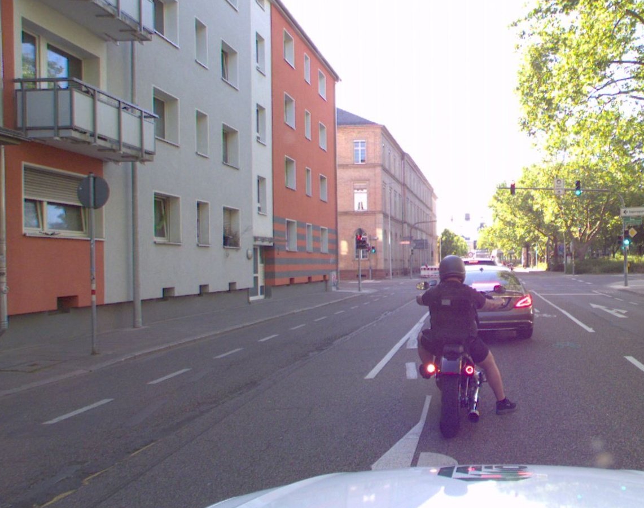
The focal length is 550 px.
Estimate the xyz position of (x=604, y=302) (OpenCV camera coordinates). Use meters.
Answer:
(9.81, 1.69, 17.31)

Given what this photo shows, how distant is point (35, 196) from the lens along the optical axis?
503 inches

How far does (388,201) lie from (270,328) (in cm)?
3883

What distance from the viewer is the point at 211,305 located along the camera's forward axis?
19144 millimetres

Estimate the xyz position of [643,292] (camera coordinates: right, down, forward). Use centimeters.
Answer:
(1363, 166, 2078)

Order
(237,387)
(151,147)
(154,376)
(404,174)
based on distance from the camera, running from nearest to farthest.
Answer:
(237,387), (154,376), (151,147), (404,174)

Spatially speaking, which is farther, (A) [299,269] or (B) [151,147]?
(A) [299,269]

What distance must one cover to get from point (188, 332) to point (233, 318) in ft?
10.1

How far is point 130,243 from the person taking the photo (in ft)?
49.2

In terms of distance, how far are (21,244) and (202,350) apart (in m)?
3.85

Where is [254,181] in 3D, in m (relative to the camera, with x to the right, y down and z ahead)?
(-2.23, -2.68, 22.15)

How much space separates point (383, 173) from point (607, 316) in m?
38.3

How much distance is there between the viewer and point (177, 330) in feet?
47.6

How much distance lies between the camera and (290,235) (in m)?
26.3

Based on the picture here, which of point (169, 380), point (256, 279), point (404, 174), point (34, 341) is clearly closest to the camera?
point (169, 380)

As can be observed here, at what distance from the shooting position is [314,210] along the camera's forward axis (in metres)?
28.7

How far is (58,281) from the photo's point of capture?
506 inches

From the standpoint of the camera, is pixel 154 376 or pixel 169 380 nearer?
pixel 169 380

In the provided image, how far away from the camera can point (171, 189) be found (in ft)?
55.1

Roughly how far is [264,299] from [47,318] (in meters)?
10.7

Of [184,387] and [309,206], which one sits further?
[309,206]

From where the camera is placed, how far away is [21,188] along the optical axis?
12060 millimetres

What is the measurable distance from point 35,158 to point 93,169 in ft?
5.12
